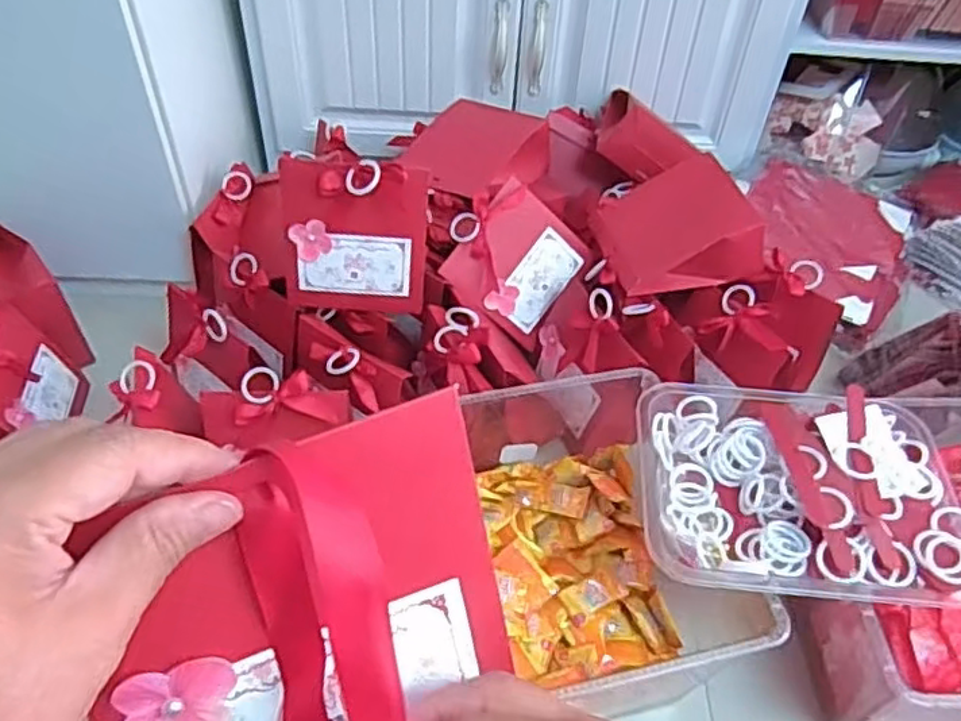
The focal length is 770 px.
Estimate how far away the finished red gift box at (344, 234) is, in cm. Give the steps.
Edges: (354, 159), (354, 309)
Actual size: about 16.1 cm
Size in pixels = 309 - 159 = 150 px
Distance from the camera = focal length * actual size / size in pixels = 770 * 16.1 / 150 = 82.6 cm
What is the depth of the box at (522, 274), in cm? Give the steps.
Edges: (539, 198), (464, 305)
Actual size: about 16.2 cm
Size in pixels = sqrt((539 - 464)^2 + (305 - 198)^2) = 131 px
Distance from the camera = focal length * actual size / size in pixels = 770 * 16.2 / 131 = 95.2 cm
